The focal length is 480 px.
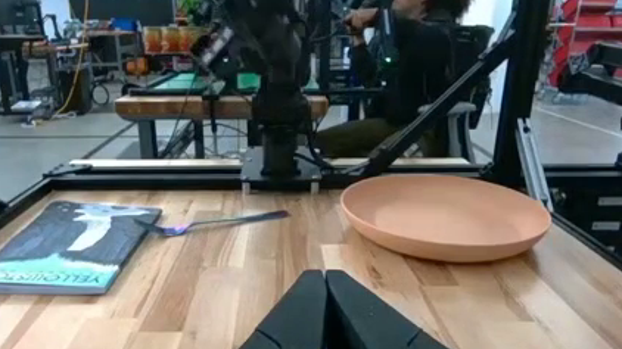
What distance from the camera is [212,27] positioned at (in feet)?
1.993

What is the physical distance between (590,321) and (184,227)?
460mm

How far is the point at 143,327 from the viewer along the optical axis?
403 mm

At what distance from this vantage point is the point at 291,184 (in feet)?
2.477

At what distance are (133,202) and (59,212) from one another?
0.342ft

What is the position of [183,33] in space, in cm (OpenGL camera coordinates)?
(-53.7, 59.0, -201.7)

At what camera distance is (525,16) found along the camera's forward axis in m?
0.714

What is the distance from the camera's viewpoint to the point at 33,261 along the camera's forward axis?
1.632 feet

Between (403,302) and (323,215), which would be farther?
(323,215)

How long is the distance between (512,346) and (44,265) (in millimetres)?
462

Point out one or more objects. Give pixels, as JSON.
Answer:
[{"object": "person", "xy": [422, 46]}]

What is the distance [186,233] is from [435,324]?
0.326 metres

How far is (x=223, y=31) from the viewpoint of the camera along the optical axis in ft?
1.896

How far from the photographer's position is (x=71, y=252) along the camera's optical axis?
520 mm

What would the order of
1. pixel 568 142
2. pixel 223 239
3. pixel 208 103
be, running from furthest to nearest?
1. pixel 568 142
2. pixel 208 103
3. pixel 223 239

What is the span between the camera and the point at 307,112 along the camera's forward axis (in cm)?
73.1

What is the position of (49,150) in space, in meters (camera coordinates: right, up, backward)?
(-2.307, 0.209, -4.093)

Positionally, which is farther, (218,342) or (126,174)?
(126,174)
